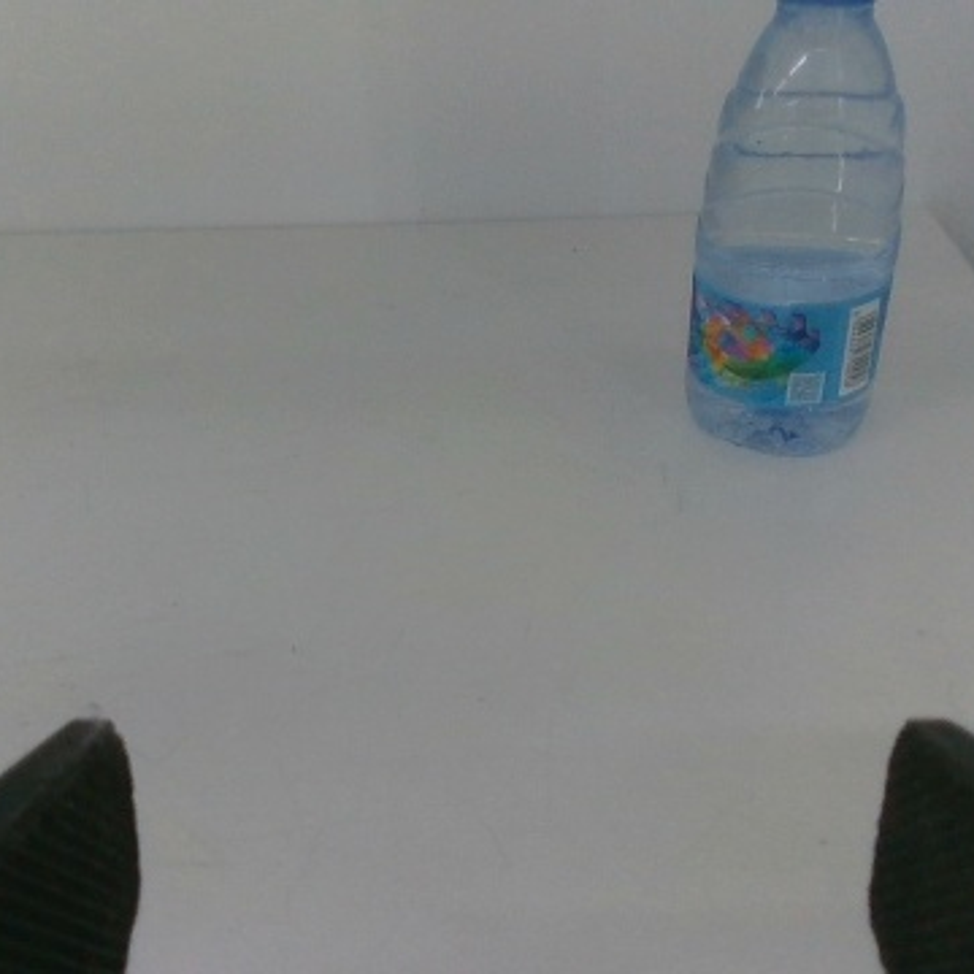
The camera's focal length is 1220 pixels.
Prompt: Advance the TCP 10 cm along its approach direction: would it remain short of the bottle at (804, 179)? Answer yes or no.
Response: Yes

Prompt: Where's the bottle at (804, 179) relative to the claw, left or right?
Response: right

